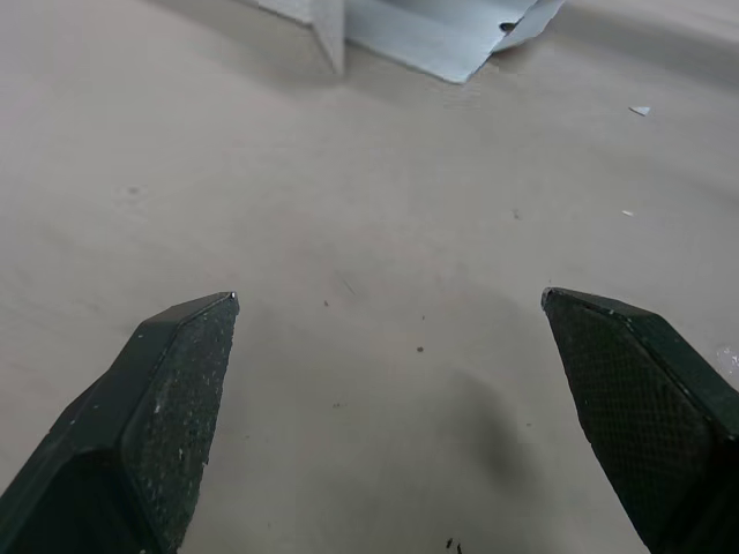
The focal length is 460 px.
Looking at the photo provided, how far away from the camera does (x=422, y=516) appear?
0.10m

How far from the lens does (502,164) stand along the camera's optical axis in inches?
7.22

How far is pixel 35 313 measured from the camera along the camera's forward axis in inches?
4.75

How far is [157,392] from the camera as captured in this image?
0.208ft

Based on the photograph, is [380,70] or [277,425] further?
[380,70]

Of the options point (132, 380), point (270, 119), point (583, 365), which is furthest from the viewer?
point (270, 119)

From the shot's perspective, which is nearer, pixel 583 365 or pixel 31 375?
pixel 583 365

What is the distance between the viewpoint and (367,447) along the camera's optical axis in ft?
0.35

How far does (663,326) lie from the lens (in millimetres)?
73

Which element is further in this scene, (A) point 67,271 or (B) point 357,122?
(B) point 357,122

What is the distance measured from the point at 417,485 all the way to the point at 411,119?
14.8 centimetres

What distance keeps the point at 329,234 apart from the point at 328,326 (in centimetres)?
3.5

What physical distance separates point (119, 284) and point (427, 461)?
0.316ft

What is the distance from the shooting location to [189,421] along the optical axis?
2.85 inches

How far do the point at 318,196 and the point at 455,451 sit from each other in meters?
0.09

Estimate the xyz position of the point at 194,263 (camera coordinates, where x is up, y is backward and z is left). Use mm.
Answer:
(4, -136, 53)

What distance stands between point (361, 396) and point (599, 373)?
0.06 meters

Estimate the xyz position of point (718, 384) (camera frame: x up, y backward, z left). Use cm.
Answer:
(-1.5, -6.3, -4.8)

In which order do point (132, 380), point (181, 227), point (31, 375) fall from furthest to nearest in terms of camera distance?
1. point (181, 227)
2. point (31, 375)
3. point (132, 380)

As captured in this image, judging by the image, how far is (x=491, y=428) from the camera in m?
0.11

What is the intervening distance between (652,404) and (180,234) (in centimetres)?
13.0

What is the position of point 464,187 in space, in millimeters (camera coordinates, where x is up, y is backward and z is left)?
(33, -172, -35)

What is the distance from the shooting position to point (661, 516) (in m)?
0.07
